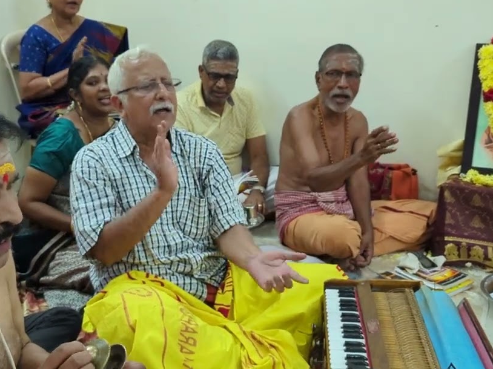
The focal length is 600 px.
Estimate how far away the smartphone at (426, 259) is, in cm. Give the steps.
Edge pixels: (414, 251), (432, 268)
Real size parallel to the image plane ≈ 12.9 cm
Size in the image = √((432 − 414)² + (268 − 251)²) = 25 px
Depth = focal length × real size / size in the image = 600 × 12.9 / 25 = 309.6 cm
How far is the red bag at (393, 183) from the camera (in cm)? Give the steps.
Edge pixels: (369, 180), (418, 180)
Real size parallel to the image plane ≈ 29.6 cm
Size in the image = 418 − 369 = 49 px
Depth = focal length × real size / size in the image = 600 × 29.6 / 49 = 362.4 cm
